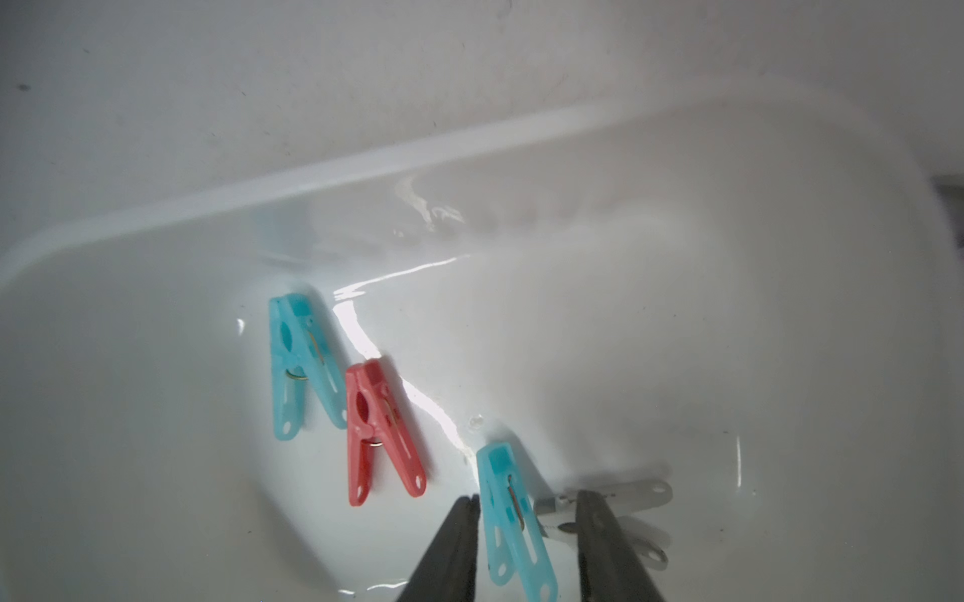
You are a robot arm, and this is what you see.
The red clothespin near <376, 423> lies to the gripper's left.
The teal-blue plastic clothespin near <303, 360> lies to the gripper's left.
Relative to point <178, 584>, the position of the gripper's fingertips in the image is higher.
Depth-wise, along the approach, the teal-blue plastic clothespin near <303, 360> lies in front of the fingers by 5.1 centimeters.
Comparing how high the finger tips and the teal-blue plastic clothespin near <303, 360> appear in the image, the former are lower.
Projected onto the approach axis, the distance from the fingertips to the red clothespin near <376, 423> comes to 4.0 centimeters.
